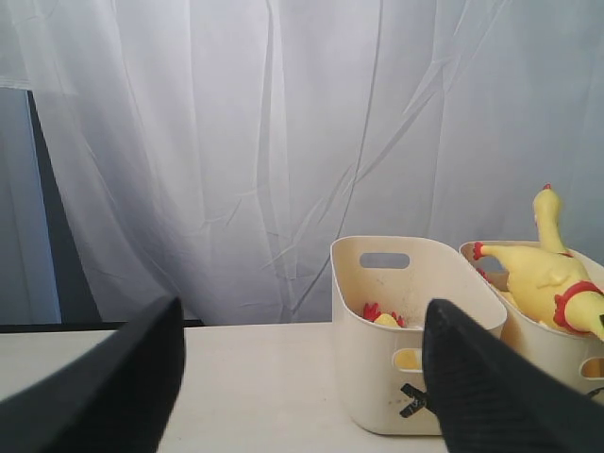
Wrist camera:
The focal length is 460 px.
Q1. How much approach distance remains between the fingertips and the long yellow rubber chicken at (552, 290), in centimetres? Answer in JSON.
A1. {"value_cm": 31.6}

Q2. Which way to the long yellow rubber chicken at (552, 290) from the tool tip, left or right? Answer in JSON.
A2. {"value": "right"}

